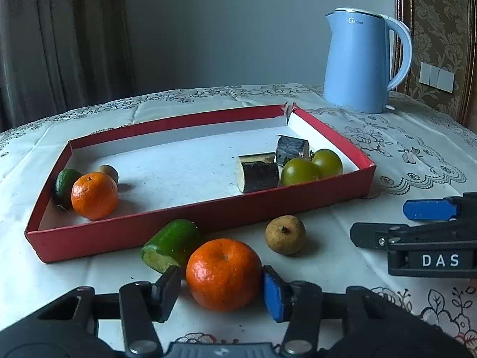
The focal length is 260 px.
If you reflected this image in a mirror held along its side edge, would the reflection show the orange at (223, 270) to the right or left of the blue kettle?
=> right
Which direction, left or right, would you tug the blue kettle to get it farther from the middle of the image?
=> right
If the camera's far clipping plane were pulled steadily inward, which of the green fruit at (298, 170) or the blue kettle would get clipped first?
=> the blue kettle
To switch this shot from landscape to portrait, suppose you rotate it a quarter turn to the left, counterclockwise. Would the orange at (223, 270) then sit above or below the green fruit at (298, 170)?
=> below
